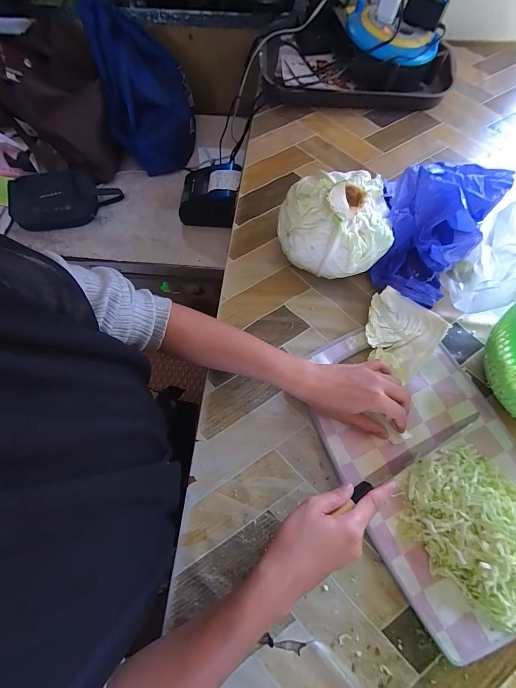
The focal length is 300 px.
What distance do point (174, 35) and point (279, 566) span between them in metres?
1.038

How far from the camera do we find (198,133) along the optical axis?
0.881 metres

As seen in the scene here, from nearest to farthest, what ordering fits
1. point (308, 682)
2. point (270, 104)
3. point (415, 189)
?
point (308, 682), point (415, 189), point (270, 104)

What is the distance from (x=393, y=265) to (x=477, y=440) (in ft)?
0.873

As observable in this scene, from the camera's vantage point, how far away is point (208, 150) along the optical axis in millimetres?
792

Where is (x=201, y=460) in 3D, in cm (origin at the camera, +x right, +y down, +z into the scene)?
(-7.0, 14.6, 37.3)

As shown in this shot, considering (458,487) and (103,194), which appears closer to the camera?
(458,487)

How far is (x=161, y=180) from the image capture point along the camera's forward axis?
0.762 meters

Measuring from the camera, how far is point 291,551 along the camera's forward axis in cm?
26.8

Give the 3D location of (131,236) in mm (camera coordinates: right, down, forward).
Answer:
(-301, -256, 715)

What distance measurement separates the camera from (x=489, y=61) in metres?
0.668

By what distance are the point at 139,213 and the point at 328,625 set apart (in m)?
0.829

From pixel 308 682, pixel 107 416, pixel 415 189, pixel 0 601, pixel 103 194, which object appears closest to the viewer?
pixel 0 601

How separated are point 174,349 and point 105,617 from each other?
0.239m

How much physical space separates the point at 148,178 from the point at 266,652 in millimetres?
915

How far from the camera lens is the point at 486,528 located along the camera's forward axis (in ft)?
1.012

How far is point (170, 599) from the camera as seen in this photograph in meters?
0.323

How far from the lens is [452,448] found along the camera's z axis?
1.231 ft

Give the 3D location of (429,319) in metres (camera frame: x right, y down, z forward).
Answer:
(0.240, -0.034, 0.420)

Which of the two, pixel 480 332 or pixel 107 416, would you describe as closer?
pixel 107 416

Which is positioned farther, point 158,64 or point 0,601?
point 158,64

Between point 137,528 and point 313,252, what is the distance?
1.187ft

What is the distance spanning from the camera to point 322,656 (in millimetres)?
310
